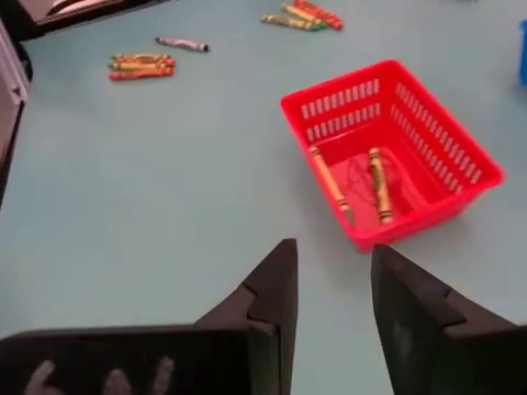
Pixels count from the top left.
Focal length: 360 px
The straight-line distance between the gripper tips and the red basket at x=429, y=165 is 225mm.
